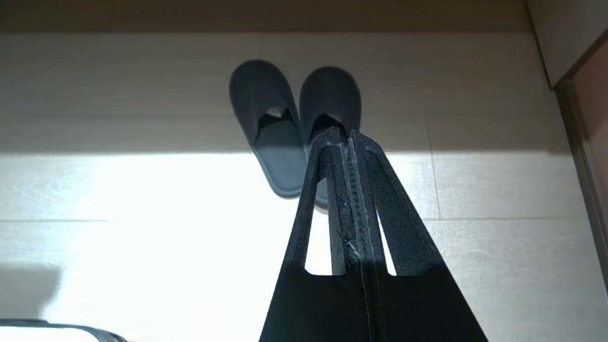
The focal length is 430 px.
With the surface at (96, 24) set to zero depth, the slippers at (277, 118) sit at -12 centimetres.
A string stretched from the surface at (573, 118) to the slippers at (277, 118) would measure 52 centimetres.
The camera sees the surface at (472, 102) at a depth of 78 centimetres.
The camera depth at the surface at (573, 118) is 73 centimetres.
